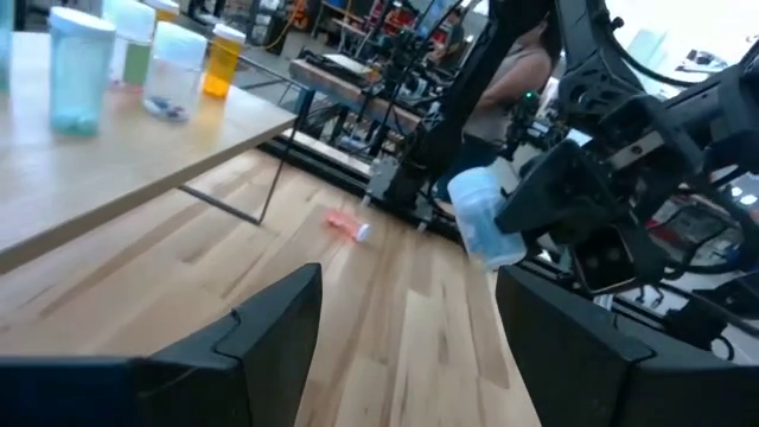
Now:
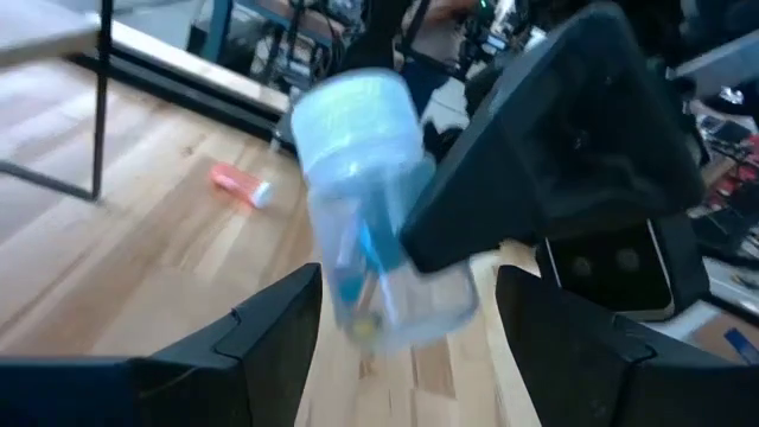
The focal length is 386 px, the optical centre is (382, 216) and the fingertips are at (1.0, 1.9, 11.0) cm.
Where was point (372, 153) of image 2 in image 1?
[484, 194]
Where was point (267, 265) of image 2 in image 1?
[369, 279]
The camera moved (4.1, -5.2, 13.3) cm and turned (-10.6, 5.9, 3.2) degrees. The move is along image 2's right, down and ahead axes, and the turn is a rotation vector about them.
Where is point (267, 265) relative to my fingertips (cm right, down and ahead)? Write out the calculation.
Same point in image 1: (369, 279)
Lens distortion: small
Without the rotation = (369, 279) rotated by (10.6, -5.9, -3.2) degrees = (331, 209)
Shift in x = 331 - 267 = 64 px
Pixels from centre = 331 - 382 = -51 px
Depth = (focal length × move right - pixels from centre × move ahead) / shift = (386 × 4.1 - (-51) × 13.3) / 64 = (1582.6 - (-678.3)) / 64 = 2260.9 / 64 = 35.3 cm
Right of the camera = (x - centre x) × depth / focal length = (267 - 382) × 35.3 / 386 = -10.5 cm
Down from the camera = (y - centre y) × depth / focal length = (265 - 216) × 35.3 / 386 = 4.5 cm
From the fingertips = (right, down, depth) - fingertips = (-10.5, 4.5, 35.3) - (1.0, 1.9, 11.0) = (-11.5, 2.6, 24.3) cm
Between the fingers? no
